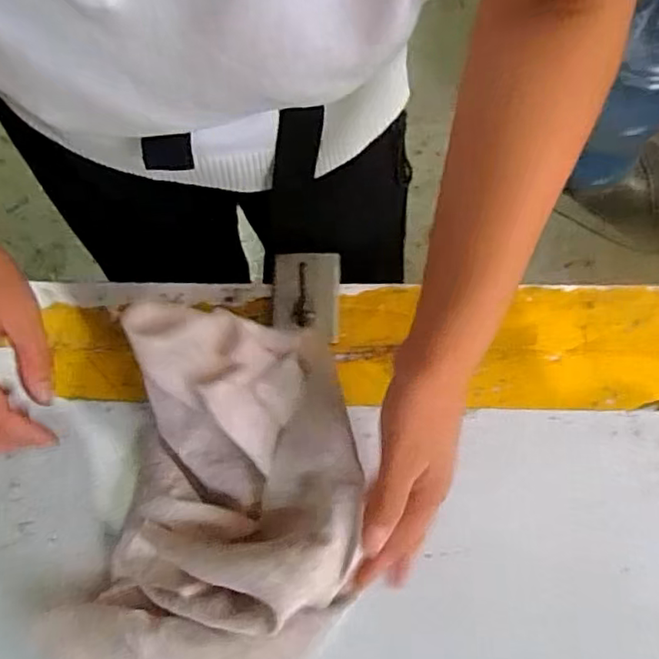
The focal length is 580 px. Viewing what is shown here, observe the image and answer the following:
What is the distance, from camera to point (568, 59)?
0.287 meters

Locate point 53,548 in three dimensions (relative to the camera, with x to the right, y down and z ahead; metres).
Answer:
(-0.197, 0.158, 0.414)

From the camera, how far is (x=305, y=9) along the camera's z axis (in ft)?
0.804

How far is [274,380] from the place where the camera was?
0.373 m

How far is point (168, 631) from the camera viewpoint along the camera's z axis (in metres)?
0.364

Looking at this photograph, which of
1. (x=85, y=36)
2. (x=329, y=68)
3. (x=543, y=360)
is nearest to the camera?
(x=85, y=36)

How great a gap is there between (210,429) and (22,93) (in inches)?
9.28

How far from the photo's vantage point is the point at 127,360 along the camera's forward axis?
1.557ft

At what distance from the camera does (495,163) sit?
31.3 cm

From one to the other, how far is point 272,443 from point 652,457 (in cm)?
29.0

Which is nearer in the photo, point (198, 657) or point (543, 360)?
point (198, 657)

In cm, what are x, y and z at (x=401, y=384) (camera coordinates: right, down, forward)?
(4.1, 3.2, 32.0)

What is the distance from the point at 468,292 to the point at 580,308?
0.212 meters

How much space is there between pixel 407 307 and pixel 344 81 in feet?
0.722

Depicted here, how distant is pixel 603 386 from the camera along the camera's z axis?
45.1cm

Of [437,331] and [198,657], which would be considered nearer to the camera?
[437,331]

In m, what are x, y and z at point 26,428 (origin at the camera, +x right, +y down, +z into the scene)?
(-0.168, 0.056, 0.325)

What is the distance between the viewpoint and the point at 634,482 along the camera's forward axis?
1.411 feet

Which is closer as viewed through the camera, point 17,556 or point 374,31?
point 374,31

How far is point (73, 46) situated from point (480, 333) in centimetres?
24.0

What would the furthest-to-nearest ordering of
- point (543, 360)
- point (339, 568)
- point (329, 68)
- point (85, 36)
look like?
1. point (543, 360)
2. point (339, 568)
3. point (329, 68)
4. point (85, 36)

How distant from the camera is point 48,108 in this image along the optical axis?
0.316 m

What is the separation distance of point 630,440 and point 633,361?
2.56 inches
